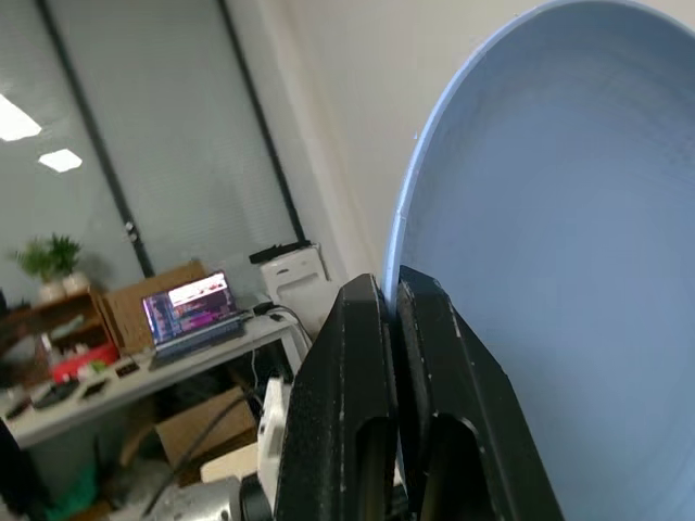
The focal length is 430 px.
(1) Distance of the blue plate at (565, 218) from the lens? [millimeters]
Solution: 139 millimeters
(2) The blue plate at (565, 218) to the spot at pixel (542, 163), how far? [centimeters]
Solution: 2.0 centimeters
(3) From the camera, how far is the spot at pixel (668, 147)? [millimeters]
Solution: 154 millimeters
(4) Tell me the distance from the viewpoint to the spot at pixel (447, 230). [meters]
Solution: 0.119 meters
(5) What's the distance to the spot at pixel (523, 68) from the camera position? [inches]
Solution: 4.9 inches
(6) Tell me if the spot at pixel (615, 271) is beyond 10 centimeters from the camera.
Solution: yep
